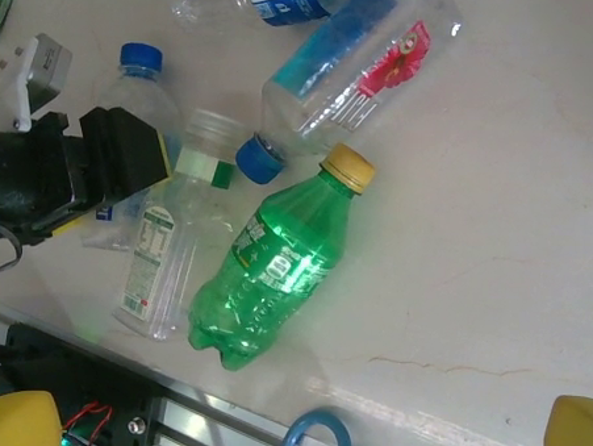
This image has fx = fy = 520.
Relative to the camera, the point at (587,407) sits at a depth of 8 cm.
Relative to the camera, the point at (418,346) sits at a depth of 32 cm.
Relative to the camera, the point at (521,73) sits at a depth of 30 cm.
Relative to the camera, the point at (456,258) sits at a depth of 31 cm.
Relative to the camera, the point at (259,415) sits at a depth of 37 cm.
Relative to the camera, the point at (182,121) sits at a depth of 42 cm.
